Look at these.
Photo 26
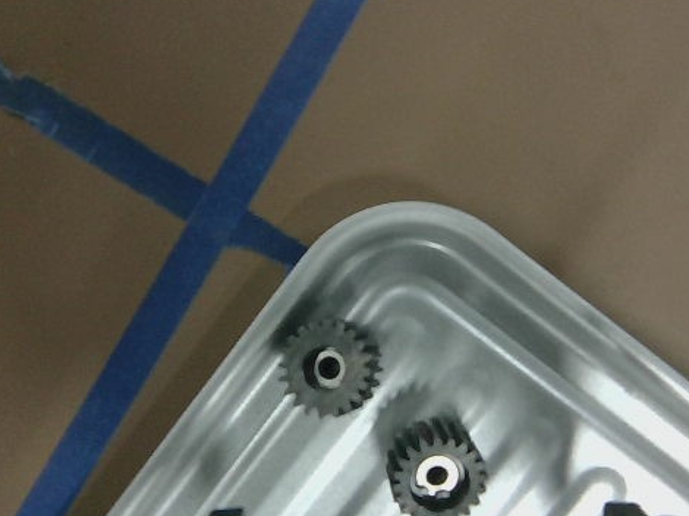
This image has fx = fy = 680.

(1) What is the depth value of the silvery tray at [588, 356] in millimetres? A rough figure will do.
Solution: 156
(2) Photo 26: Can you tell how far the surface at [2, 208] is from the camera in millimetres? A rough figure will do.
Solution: 160
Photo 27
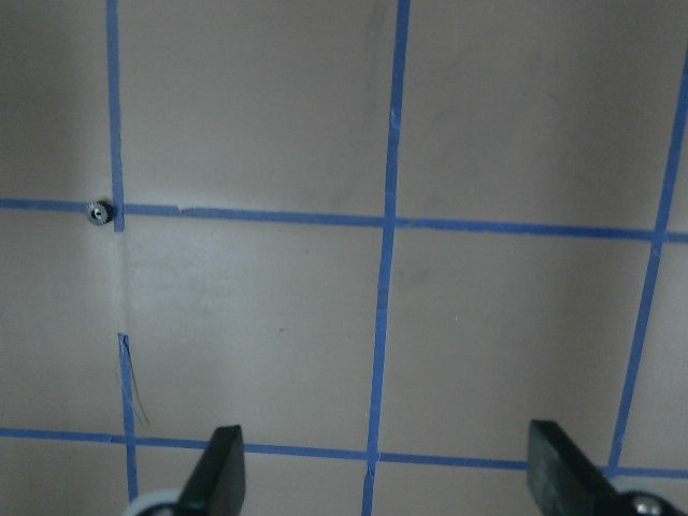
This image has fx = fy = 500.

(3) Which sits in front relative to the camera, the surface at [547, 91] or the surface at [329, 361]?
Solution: surface at [547, 91]
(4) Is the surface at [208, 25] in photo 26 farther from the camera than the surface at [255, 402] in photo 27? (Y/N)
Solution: N
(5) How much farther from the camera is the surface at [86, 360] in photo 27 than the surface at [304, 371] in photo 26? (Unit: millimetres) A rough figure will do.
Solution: 344
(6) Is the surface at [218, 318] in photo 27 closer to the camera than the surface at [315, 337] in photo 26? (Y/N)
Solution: N
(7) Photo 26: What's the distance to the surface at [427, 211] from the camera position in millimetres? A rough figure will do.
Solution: 149
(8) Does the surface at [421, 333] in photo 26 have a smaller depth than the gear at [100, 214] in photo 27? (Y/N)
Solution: Y
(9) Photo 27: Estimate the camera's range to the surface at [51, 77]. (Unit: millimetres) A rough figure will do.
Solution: 432
